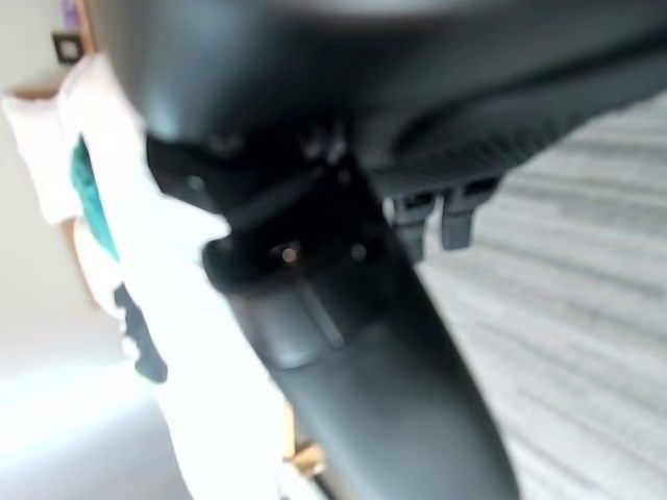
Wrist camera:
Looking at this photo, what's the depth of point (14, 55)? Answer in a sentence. Point (14, 55) appears at a camera distance of 149.4 cm.
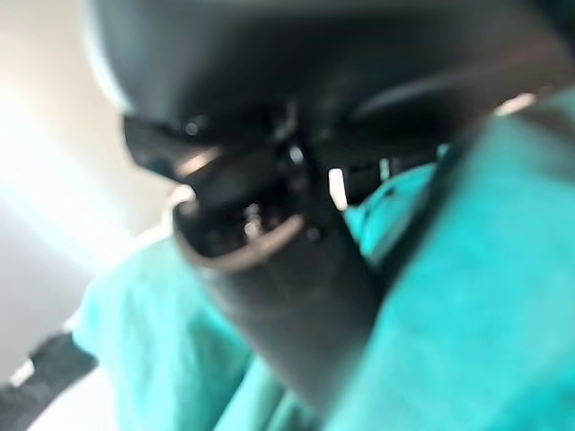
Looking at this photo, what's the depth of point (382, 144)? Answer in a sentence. Point (382, 144) appears at a camera distance of 7.8 cm.
